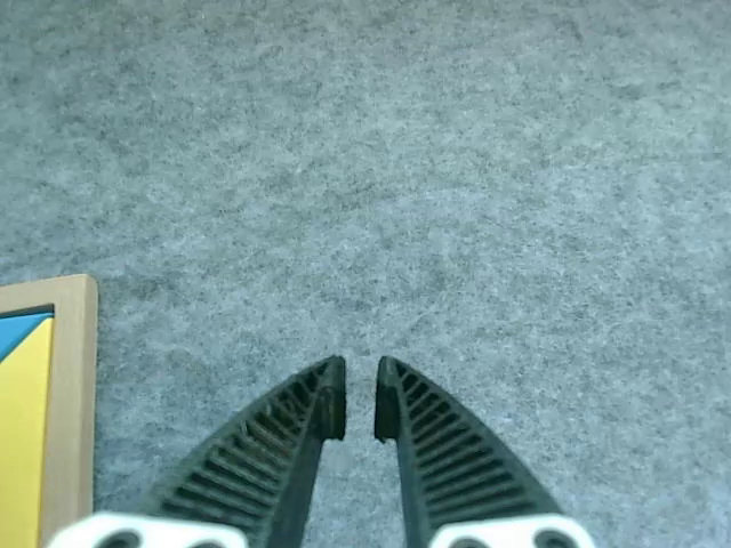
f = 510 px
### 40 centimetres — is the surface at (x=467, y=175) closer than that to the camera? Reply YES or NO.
YES

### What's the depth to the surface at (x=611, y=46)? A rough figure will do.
About 24 centimetres

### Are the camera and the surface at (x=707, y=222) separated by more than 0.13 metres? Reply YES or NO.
YES

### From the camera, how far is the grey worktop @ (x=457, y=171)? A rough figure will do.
About 20 centimetres

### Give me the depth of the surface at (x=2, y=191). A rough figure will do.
About 19 centimetres

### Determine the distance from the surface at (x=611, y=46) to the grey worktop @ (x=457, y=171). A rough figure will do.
About 10 centimetres

